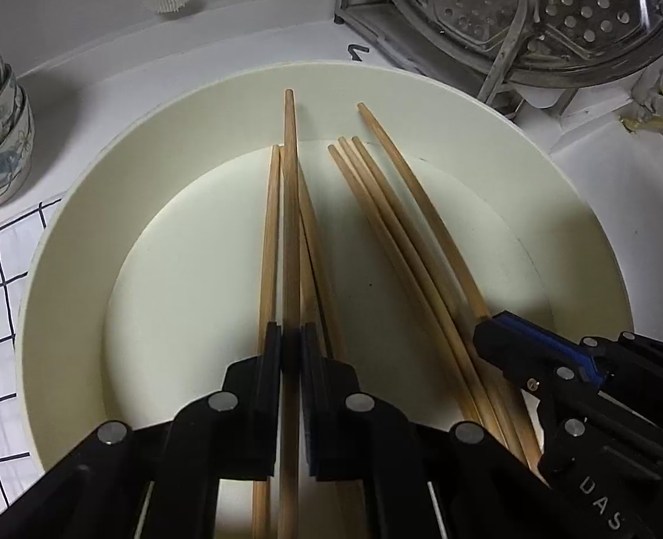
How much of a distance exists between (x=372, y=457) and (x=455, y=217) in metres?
0.177

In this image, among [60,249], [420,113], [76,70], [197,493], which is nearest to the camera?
[197,493]

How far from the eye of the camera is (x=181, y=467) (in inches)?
2.21

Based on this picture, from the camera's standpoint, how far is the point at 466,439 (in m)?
0.070

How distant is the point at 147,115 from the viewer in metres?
0.142

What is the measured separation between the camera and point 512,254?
210 millimetres

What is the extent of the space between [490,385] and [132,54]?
0.388 meters

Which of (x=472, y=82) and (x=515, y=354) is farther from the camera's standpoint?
(x=472, y=82)

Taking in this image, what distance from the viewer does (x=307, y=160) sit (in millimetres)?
211

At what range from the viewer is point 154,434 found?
71mm

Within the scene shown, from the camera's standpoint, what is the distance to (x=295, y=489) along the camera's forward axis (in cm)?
10.6

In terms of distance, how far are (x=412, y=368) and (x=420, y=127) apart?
14.4 cm

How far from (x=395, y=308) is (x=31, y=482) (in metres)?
0.243

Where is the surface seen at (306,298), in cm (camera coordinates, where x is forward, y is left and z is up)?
(17.3, 1.2, -1.4)

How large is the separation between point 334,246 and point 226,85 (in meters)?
0.104

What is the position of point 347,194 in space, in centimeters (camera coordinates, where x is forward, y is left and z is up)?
(20.6, -1.0, 4.4)

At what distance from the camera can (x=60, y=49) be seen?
207 millimetres

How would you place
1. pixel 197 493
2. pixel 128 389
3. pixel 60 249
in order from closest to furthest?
pixel 197 493 < pixel 60 249 < pixel 128 389

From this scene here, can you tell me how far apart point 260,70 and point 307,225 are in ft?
0.290

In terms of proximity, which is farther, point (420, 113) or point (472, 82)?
point (472, 82)

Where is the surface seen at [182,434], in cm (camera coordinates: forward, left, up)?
(6.5, 3.0, -3.6)

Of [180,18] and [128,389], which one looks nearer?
[128,389]

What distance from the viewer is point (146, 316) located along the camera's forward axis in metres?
0.161
